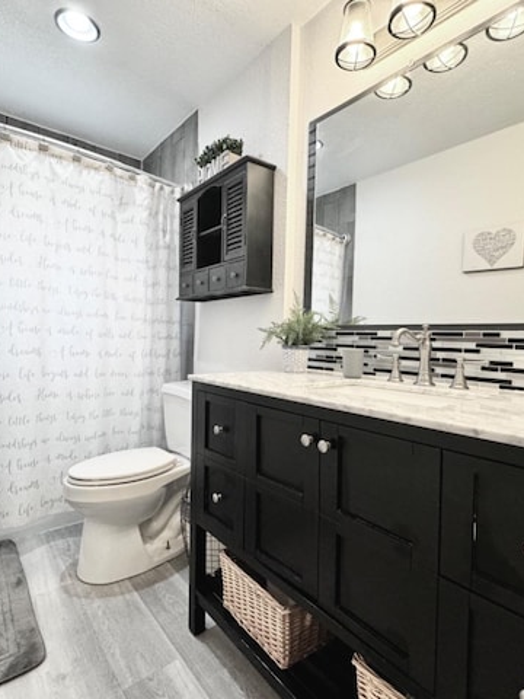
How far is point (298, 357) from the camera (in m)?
1.50
